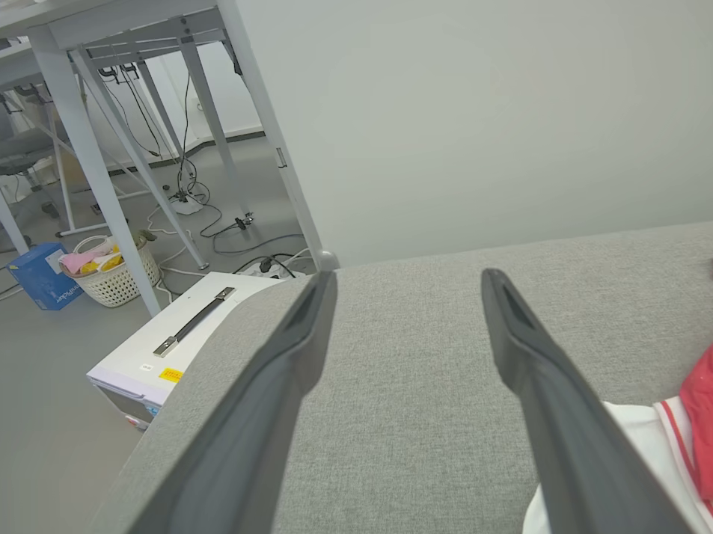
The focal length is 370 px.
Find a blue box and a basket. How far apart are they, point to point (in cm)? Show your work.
Blue box: at (50, 286), depth ≈ 123.0 cm
Basket: at (110, 286), depth ≈ 114.9 cm
Difference in the image plane ≈ 28.9 cm
Depth difference = 123.0 − 114.9 = 8.1 cm
Total distance = √(difference in the image plane² + depth difference²) = √(28.9² + 8.1²) = 30.0 cm
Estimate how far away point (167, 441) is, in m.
0.30
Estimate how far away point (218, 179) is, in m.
2.18
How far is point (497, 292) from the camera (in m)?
0.10
